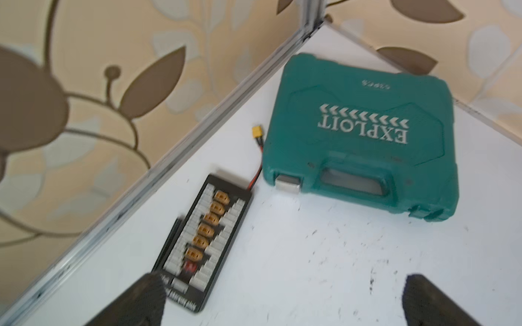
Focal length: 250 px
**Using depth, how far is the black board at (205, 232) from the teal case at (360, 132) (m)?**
0.23 m

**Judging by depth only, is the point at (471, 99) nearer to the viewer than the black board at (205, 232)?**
no

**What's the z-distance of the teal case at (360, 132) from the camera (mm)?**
310 mm

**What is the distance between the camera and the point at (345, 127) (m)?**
0.31 m

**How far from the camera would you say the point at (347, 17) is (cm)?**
44 cm

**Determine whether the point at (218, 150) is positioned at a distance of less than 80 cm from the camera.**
yes

